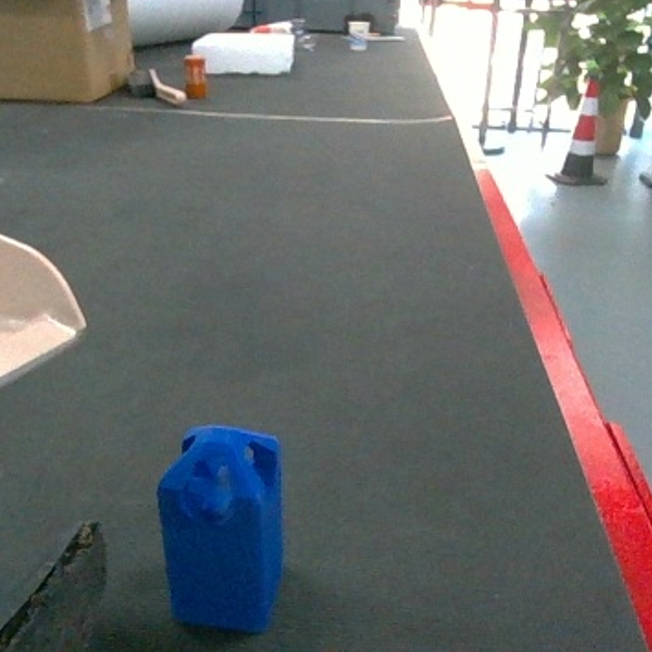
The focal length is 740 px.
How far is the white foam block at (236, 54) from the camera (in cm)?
186.1
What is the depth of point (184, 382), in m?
0.542
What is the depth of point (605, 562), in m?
0.386
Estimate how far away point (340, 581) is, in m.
0.368
